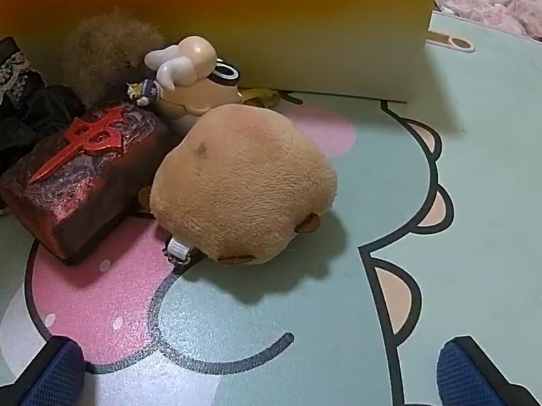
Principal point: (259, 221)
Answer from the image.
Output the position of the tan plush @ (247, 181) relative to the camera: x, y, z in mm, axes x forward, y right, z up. (111, -3, 11)
